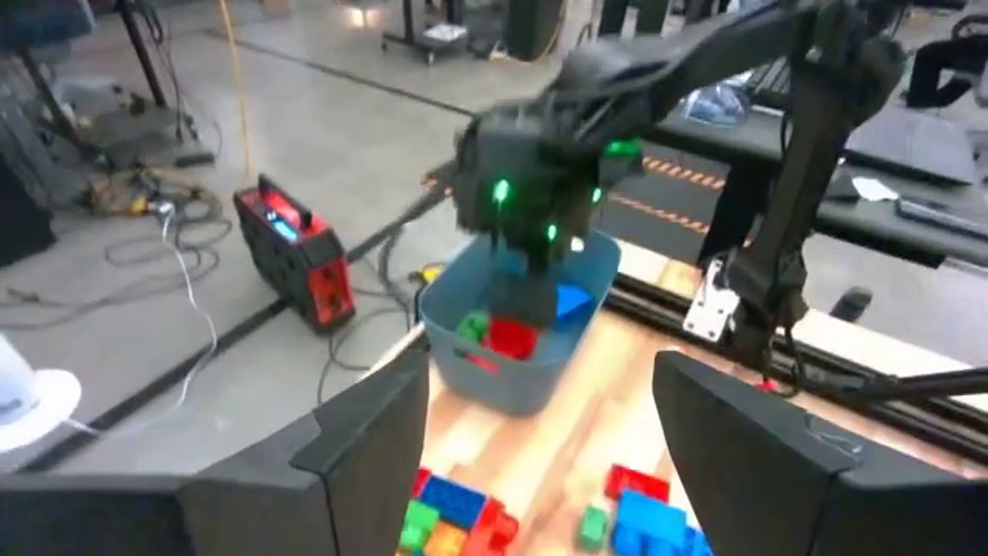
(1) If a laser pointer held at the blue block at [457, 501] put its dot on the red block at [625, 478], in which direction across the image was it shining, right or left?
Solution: right
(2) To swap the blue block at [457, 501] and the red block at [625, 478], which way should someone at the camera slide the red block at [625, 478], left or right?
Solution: left
